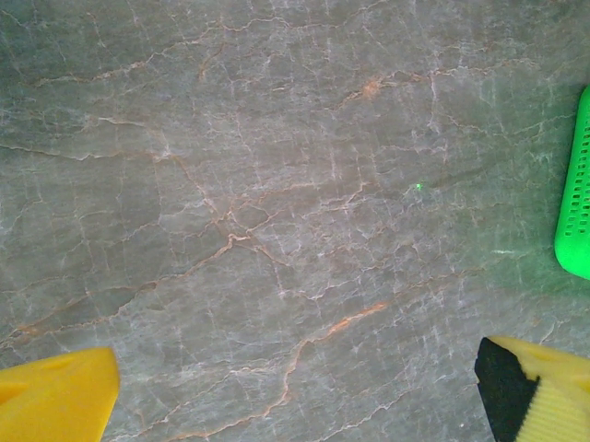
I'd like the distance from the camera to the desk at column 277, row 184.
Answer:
From the lens, the desk at column 277, row 184 is about 9.7in away.
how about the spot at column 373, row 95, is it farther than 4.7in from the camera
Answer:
yep
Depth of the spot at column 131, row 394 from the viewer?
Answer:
Along the camera's viewing axis, the spot at column 131, row 394 is 8.6in out.
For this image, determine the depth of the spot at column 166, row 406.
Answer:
The estimated depth of the spot at column 166, row 406 from the camera is 9.0in.
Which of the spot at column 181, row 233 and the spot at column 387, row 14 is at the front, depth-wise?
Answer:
Measured from the camera, the closer of the spot at column 181, row 233 and the spot at column 387, row 14 is the spot at column 181, row 233.
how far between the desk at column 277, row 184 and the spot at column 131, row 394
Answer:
Measured in 3D, the distance from the desk at column 277, row 184 to the spot at column 131, row 394 is 6.3in.
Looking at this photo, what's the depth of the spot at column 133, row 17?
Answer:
The camera sees the spot at column 133, row 17 at a depth of 8.2in.
